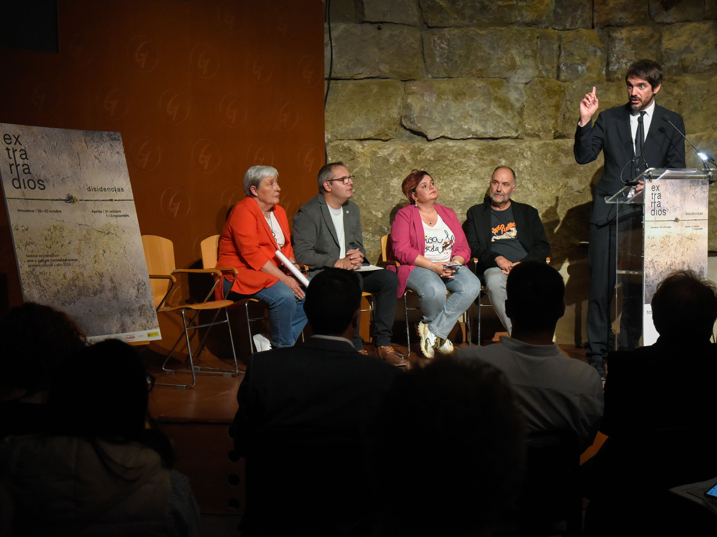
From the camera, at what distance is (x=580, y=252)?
15.7ft

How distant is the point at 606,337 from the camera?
360 cm

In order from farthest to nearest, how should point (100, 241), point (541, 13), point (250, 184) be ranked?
point (541, 13) > point (250, 184) > point (100, 241)

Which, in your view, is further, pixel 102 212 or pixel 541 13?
pixel 541 13

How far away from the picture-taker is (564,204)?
15.7 ft

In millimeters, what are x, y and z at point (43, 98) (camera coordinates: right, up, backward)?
(-1796, 969, -3562)

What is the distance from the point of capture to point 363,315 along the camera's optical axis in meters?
4.64

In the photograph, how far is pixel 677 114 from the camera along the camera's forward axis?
376 cm

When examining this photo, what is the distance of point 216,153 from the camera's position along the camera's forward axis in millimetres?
4195

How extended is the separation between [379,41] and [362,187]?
1104 millimetres

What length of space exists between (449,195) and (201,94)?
1.96 m

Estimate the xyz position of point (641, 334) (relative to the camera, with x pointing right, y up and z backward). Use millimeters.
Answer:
(1476, -347, -3241)

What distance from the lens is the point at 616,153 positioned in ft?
12.0

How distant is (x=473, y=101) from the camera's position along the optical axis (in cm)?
474

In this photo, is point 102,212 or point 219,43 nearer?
point 102,212

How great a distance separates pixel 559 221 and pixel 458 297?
1268 millimetres

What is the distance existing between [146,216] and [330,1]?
83.2 inches

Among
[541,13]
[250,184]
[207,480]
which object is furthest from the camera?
[541,13]

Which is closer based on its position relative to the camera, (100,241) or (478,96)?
(100,241)

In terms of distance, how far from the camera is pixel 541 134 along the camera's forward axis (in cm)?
479

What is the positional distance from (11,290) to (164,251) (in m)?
0.86

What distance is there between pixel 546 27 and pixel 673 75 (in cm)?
103

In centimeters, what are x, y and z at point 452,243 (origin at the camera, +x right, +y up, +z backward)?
(66, 17, -436)
